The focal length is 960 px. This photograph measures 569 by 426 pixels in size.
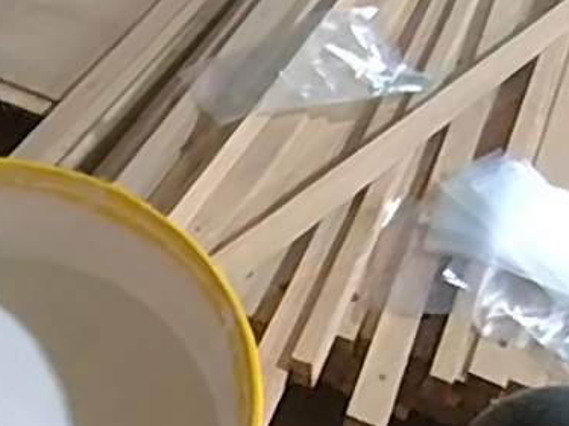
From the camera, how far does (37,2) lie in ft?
3.849

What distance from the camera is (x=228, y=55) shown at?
902 millimetres

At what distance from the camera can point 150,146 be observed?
87.4cm

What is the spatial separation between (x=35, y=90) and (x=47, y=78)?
0.081 ft

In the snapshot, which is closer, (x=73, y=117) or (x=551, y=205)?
(x=551, y=205)

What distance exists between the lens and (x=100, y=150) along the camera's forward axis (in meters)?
0.919

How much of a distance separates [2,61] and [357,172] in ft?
1.642

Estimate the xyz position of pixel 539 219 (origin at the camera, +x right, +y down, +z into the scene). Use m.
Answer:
(0.211, 0.004, 0.821)

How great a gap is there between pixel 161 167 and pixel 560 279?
34.3 centimetres

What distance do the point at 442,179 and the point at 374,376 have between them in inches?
8.15

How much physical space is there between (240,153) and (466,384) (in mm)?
260

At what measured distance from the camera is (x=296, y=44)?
88.8 centimetres

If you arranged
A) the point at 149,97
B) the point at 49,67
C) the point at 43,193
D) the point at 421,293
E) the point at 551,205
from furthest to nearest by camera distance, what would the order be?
the point at 49,67, the point at 149,97, the point at 551,205, the point at 421,293, the point at 43,193

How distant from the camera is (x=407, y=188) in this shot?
2.704 ft

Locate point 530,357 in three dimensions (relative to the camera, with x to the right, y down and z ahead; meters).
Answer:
(0.183, 0.108, 0.746)

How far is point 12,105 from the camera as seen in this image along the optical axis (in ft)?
3.376

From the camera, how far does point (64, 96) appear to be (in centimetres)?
104.1

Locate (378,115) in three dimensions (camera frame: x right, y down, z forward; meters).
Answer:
(0.088, -0.092, 0.910)

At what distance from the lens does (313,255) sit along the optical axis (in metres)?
0.753

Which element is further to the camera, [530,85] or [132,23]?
[132,23]

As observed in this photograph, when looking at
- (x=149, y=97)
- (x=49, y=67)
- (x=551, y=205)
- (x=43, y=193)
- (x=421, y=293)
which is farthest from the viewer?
(x=49, y=67)

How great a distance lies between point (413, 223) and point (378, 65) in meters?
0.197

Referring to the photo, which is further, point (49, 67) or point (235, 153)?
point (49, 67)
